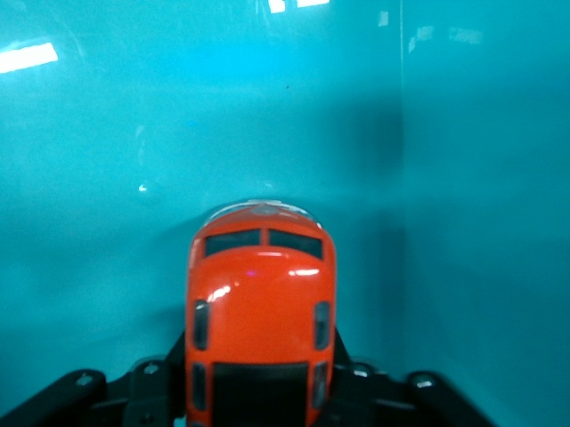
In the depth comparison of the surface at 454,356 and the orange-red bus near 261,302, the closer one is the orange-red bus near 261,302.
